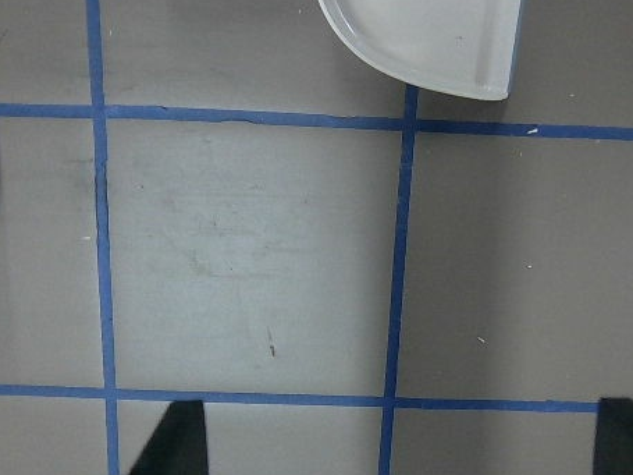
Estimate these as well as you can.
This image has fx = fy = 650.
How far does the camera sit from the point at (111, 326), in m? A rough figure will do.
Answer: Around 0.55 meters
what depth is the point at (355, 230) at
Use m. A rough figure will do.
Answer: Around 0.52 meters
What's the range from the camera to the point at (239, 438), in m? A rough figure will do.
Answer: Around 0.57 meters
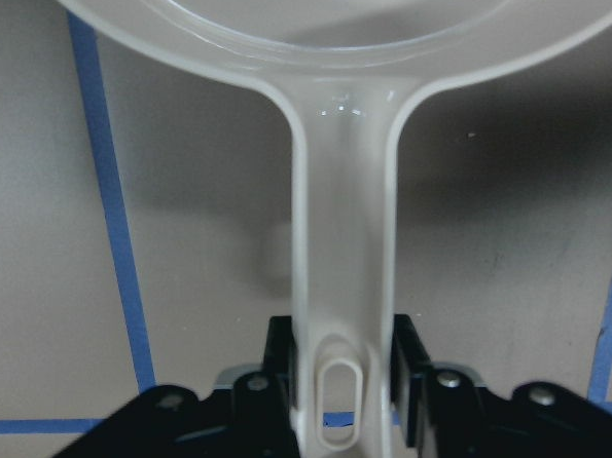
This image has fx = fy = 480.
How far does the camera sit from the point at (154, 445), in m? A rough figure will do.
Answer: Around 0.10 meters
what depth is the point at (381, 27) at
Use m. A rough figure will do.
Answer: Around 0.19 meters
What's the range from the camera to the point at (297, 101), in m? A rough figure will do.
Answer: Around 0.15 meters
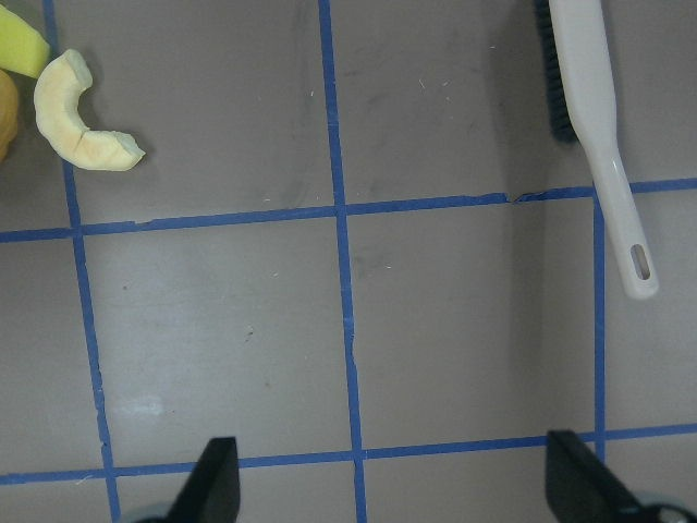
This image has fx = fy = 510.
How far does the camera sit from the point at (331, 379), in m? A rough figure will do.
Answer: Around 0.49 meters
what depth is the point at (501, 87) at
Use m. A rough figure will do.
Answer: Around 0.45 meters
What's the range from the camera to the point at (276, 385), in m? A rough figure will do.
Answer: Around 0.49 meters
